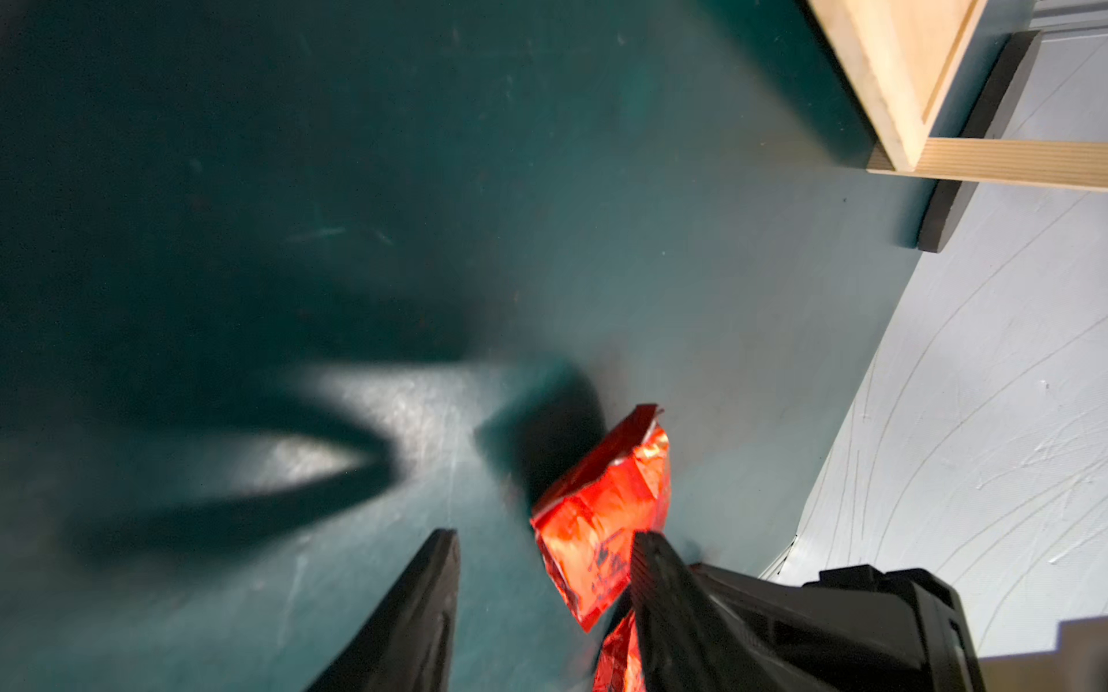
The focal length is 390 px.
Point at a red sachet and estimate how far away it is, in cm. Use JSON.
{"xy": [609, 500], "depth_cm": 12.4}
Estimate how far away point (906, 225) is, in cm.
37.9
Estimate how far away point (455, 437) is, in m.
0.107
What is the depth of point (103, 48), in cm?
4.9
